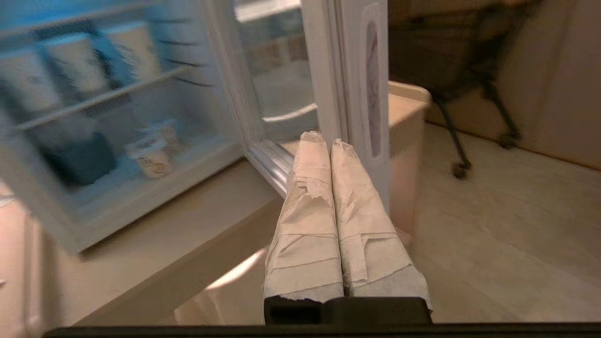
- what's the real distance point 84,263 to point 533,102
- Straight line: 1956 millimetres.
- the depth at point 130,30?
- Approximately 524 millimetres.
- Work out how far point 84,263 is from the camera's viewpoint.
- 476 millimetres.
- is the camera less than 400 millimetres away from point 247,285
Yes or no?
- No.
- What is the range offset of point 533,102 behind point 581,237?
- Close to 342 millimetres.
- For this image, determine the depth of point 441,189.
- About 1478 millimetres from the camera.
